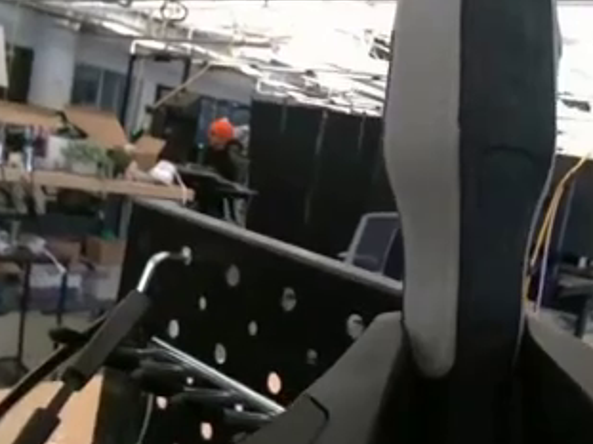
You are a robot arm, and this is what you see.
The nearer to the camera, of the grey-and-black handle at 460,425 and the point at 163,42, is the grey-and-black handle at 460,425.
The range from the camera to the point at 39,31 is 4.95 m.
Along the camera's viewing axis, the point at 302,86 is 5.00 m out.
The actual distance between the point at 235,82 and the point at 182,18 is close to 0.61 m.
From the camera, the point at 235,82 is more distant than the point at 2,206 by 2.50 m.
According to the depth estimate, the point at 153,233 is 0.22 m from the camera.
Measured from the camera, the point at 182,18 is 4.97 m away.
